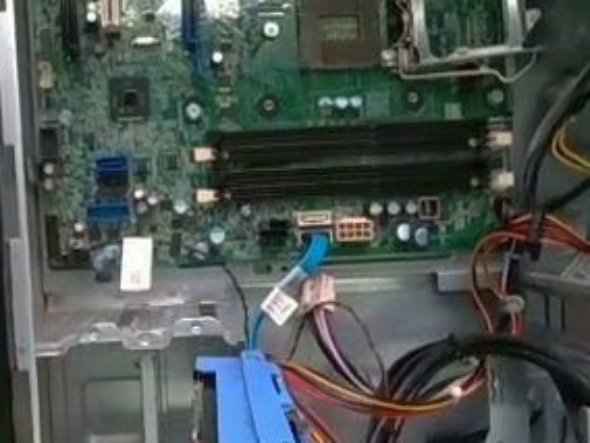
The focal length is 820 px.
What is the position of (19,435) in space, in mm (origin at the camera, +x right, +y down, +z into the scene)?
(-93, 73, 268)

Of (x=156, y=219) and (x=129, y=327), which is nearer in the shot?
(x=129, y=327)

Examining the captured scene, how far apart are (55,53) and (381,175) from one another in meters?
0.180

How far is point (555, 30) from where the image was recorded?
404 mm

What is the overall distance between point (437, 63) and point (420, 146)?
4.3cm

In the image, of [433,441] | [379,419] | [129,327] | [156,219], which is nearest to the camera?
[129,327]

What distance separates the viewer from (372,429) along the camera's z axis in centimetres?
39.3

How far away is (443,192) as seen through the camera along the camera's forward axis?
0.439 m

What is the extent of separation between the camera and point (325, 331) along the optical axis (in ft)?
1.380

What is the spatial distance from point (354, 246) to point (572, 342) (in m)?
0.116

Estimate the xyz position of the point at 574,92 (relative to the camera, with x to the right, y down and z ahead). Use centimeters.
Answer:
(14.0, -6.5, 43.4)

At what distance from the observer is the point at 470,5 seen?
442mm

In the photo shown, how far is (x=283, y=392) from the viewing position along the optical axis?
20.1cm

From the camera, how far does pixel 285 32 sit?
1.412ft

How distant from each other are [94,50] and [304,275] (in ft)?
0.521

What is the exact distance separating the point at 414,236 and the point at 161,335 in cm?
19.0

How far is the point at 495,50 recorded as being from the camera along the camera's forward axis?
42.2 cm

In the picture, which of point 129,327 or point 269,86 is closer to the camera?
point 129,327

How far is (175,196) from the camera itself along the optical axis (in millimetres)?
423

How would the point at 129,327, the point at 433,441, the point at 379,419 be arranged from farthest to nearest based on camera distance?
the point at 433,441 > the point at 379,419 > the point at 129,327

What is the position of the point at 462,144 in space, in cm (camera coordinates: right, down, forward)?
(8.5, -3.9, 43.6)

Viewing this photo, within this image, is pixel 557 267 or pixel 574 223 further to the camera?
pixel 574 223

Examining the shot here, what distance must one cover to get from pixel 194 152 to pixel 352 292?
113mm
